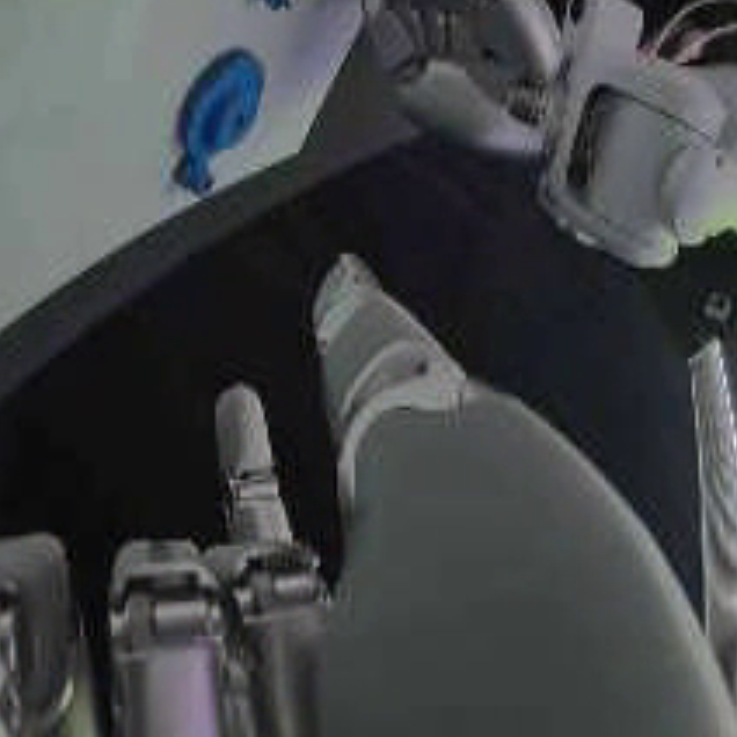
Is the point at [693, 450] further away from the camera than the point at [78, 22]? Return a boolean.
true

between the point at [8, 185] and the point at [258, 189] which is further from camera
the point at [258, 189]

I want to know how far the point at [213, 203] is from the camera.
38.0 cm

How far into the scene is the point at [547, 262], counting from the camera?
168.7 cm

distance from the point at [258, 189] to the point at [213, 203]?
6.7 cm

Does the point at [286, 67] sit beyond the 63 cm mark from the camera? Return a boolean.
false

